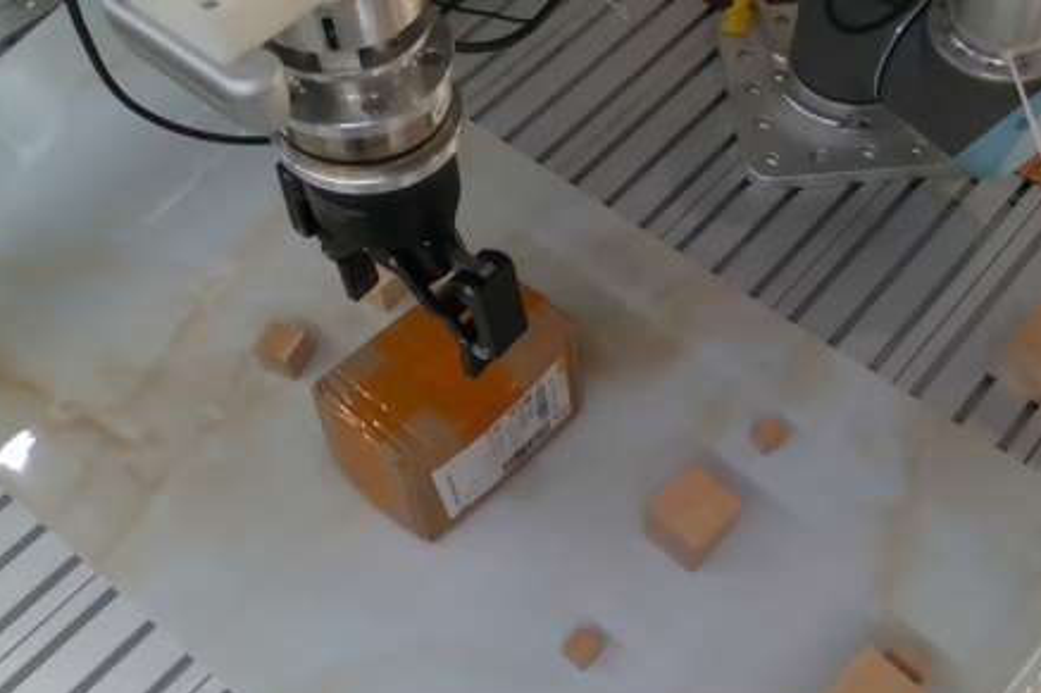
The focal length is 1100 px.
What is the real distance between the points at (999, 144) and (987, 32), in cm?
9.3
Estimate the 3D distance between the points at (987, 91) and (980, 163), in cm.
6.4
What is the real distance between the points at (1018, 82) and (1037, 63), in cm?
1.8
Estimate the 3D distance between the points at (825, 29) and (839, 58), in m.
0.027
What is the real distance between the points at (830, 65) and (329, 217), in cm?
58.7
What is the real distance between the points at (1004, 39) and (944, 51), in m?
0.051
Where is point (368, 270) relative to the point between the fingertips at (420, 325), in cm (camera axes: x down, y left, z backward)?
-3.3, 3.1, -0.2
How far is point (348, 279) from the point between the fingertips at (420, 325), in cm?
4.8
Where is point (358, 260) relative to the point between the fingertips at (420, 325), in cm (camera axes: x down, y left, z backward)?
-3.6, 3.4, 1.1
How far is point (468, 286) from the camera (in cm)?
54.0
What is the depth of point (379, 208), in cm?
50.9
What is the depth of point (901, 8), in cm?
89.4
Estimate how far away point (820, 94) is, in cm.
99.6
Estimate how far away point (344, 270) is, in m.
0.633
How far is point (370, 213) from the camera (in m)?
0.511
